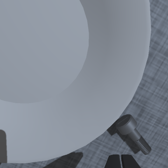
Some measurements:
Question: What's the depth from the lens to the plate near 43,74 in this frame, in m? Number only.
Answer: 0.135

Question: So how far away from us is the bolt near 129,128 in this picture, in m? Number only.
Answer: 0.130

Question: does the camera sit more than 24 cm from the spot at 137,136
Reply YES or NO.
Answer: NO

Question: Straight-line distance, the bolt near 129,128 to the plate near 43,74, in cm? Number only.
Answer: 7.5

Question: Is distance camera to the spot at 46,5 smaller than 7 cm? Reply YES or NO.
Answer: NO

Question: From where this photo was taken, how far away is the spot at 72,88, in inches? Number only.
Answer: 5.3

